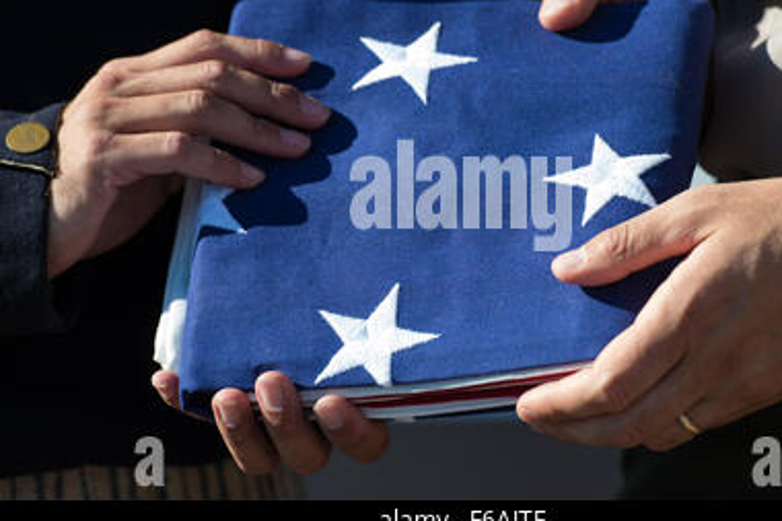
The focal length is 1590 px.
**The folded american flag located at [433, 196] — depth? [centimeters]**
68.3 centimeters

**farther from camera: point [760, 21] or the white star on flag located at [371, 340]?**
Point [760, 21]

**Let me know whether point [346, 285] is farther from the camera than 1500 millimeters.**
Nope

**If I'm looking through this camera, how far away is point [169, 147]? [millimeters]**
695 millimeters

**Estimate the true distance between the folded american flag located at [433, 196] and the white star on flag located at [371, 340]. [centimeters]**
7.1 centimeters

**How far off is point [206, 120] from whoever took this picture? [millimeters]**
702 millimeters

